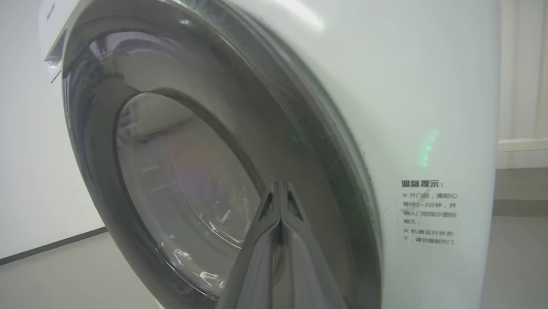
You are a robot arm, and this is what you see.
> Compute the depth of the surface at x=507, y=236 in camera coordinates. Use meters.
Approximately 0.593 meters.
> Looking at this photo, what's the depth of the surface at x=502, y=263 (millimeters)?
Approximately 525 millimeters.
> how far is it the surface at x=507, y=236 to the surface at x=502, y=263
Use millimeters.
Approximately 125 millimeters.
